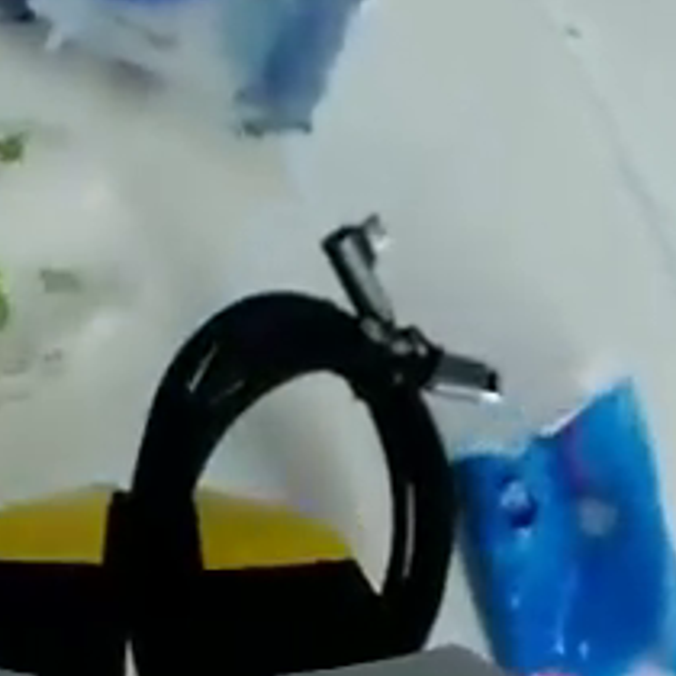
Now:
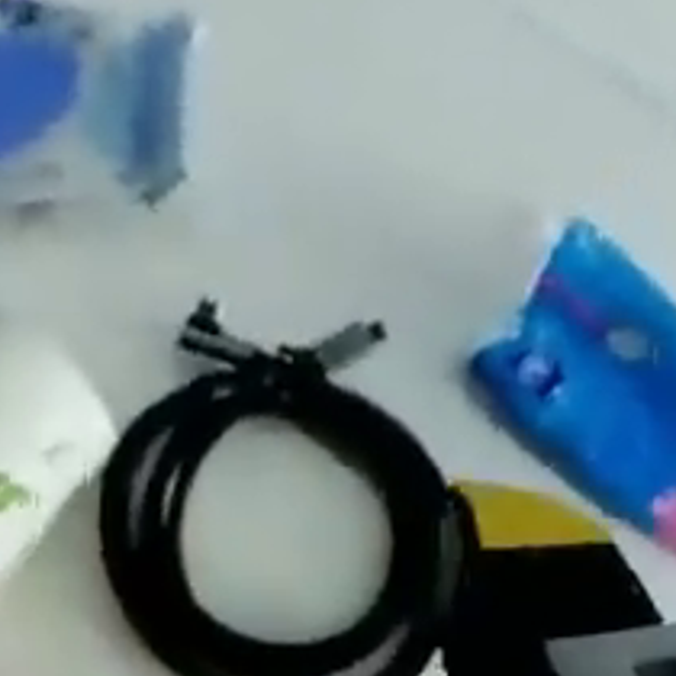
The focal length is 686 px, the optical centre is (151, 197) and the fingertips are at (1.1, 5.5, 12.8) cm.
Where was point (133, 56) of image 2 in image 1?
out of view
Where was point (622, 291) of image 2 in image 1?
[627, 469]
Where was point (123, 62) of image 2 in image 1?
out of view
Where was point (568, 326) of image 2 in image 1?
[557, 473]
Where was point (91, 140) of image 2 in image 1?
[221, 36]
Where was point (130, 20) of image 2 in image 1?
out of view
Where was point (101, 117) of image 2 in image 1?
[240, 20]
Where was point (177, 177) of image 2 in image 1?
[297, 125]
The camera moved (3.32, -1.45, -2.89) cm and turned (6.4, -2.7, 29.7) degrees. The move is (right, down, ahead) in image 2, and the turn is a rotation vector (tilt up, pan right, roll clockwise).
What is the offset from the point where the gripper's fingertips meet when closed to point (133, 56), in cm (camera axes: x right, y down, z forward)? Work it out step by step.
In image 1: out of view, so can't triangulate
Depth by eye ≈ 28.5 cm
Right of the camera ≈ -0.8 cm
Down from the camera ≈ -6.0 cm
From the fingertips = (right, down, depth) - fingertips = (-0.8, -6.0, 28.5) - (1.1, 5.5, 12.8) = (-1.9, -11.5, 15.7) cm
If I closed now, would that point be between the fingertips? no
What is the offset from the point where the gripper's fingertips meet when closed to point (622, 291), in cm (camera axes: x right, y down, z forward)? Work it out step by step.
In image 1: (627, 469)
Lens distortion: too large to triangulate
Depth by eye ≈ 18.4 cm
Right of the camera ≈ 15.4 cm
Down from the camera ≈ 3.1 cm
From the fingertips = (right, down, depth) - fingertips = (15.4, 3.1, 18.4) - (1.1, 5.5, 12.8) = (14.3, -2.4, 5.6) cm
If I closed now, would that point be between the fingertips? no
